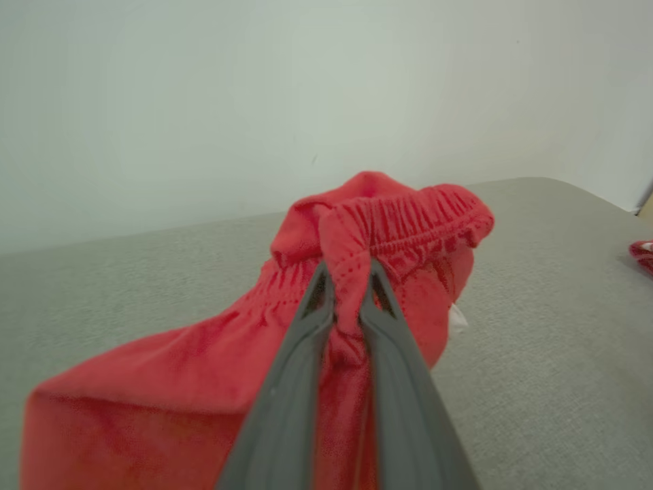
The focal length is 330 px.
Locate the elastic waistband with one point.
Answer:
(411, 214)

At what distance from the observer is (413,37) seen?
47.6 cm

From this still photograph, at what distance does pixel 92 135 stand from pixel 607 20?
0.900m

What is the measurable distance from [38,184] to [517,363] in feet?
1.783

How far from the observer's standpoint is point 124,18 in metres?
0.351

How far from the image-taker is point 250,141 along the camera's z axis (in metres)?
0.476

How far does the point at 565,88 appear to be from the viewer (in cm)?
63.9

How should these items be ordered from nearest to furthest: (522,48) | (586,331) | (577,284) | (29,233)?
(586,331), (577,284), (29,233), (522,48)

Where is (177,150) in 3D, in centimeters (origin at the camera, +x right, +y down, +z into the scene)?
(-19.9, -12.6, 44.6)

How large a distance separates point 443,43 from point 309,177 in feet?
0.976

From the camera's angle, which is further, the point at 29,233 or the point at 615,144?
the point at 615,144

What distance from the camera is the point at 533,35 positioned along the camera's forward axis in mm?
544

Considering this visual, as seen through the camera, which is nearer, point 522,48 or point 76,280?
point 76,280

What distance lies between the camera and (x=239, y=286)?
0.924ft

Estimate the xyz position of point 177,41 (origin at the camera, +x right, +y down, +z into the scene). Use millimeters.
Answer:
(-173, -237, 380)

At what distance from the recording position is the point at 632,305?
302mm

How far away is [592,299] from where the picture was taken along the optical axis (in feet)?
1.003

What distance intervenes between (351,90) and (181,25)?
0.770 feet
